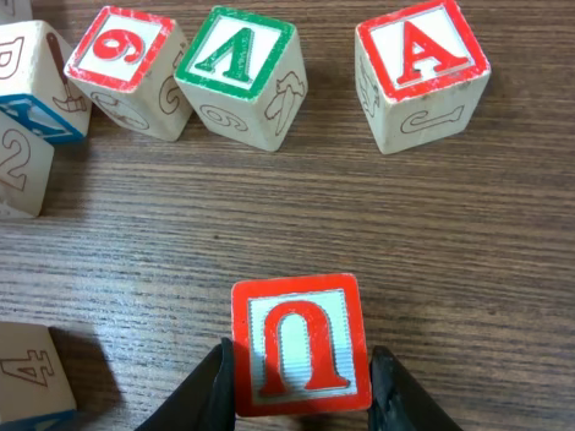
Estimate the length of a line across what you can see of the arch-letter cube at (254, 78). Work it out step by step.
True span ≈ 4.2 cm
Opposite edges: (187, 53), (304, 97)
Span in pixels = √((304 − 187)² + (97 − 53)²) = 125 px
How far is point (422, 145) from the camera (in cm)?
13.9
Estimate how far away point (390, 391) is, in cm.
7.2
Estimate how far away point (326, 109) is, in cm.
14.8
